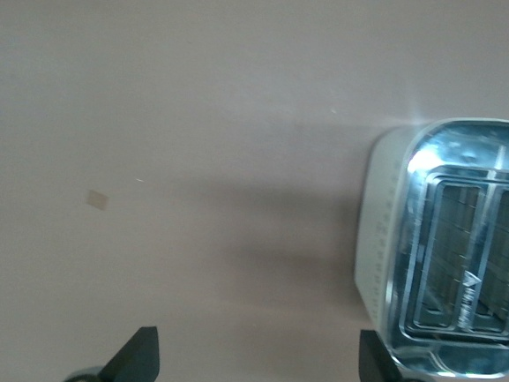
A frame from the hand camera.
Q: How far above or below the gripper's pointing line does the toaster sit in the in-hand camera?
A: up: 0.4 cm
Q: How far apart sideways are the gripper tips and the toaster, and in what direction?
A: right: 18.1 cm
Q: Teleop check — nudging the hand 25 cm forward, would it still be short of the toaster?
A: no
